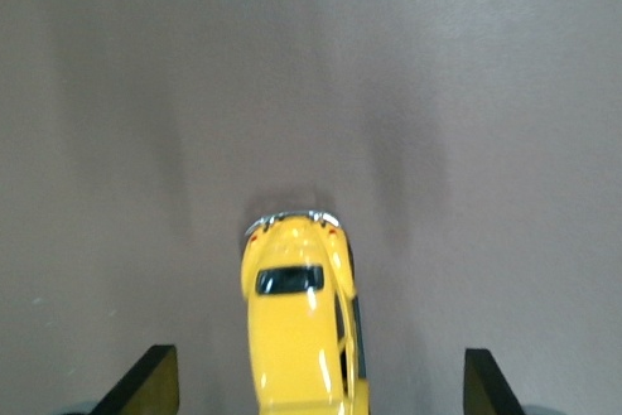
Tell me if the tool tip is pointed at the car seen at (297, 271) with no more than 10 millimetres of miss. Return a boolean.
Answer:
False
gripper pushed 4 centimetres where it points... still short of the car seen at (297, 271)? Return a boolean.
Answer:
False
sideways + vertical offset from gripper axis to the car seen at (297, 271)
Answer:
Left 12 millimetres, then up 23 millimetres
